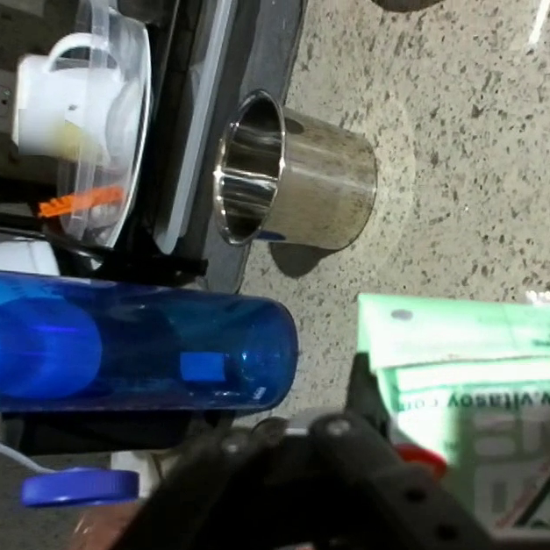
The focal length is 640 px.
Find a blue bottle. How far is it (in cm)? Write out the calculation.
Location: (25, 343)
Edges: (68, 409), (81, 280)
Apparent size = √((81 − 68)² + (409 − 280)²) = 130 px
Real size ≈ 8.4 cm
Distance = focal length × real size / apparent size = 640 × 8.4 / 130 = 41.4 cm
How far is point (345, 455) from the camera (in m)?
0.112
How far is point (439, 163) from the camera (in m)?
0.376
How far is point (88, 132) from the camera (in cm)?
56.8
